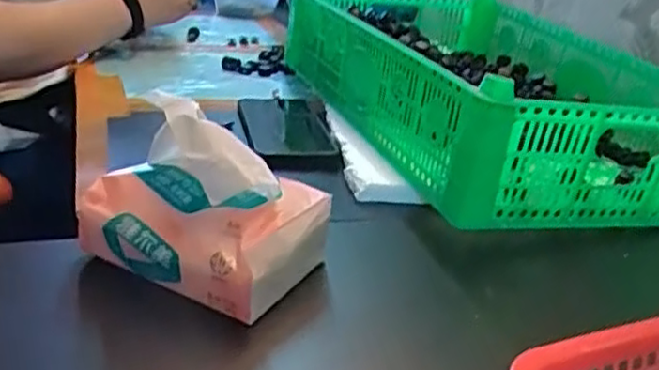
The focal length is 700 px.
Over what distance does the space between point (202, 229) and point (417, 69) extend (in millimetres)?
244

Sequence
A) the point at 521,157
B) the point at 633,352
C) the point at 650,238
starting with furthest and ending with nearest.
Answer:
the point at 650,238
the point at 521,157
the point at 633,352

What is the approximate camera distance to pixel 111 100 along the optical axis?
839mm

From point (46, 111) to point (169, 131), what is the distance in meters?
0.544

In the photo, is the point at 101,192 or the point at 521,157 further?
the point at 521,157

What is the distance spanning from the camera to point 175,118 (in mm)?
427

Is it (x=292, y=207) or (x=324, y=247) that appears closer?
(x=292, y=207)

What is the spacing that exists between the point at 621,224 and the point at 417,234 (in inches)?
6.96

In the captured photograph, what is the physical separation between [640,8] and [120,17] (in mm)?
638

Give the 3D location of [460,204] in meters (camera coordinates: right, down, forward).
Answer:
(0.096, 0.014, 0.514)

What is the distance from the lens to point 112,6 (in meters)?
0.883

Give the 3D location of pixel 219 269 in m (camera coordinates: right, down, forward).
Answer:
(-0.063, 0.049, 0.401)

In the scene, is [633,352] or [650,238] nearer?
[633,352]

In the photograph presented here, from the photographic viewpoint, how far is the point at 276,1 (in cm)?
125.8

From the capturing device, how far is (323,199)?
0.454 metres

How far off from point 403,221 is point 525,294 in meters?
0.120

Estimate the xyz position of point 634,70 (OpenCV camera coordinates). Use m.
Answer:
(0.309, -0.116, 0.708)

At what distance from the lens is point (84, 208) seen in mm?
438

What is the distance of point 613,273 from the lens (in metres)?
0.514

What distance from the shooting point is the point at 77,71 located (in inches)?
33.73

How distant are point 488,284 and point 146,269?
0.231 metres

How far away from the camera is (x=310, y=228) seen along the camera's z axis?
1.473ft

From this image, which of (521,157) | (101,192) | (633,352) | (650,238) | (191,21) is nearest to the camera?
(633,352)
